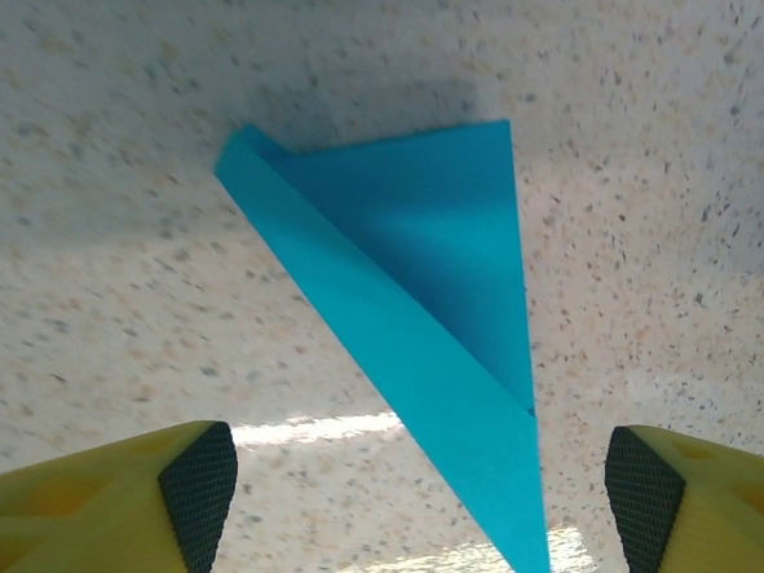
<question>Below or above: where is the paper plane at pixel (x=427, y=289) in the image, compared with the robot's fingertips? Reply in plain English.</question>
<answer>In the image, the paper plane at pixel (x=427, y=289) is above the robot's fingertips.</answer>
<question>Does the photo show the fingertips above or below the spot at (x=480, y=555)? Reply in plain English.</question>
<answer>The fingertips appear above the spot at (x=480, y=555) in the photo.</answer>
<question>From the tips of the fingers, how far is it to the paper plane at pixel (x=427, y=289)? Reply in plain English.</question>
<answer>Measured from the fingertips, the paper plane at pixel (x=427, y=289) is 0.068 m away.</answer>
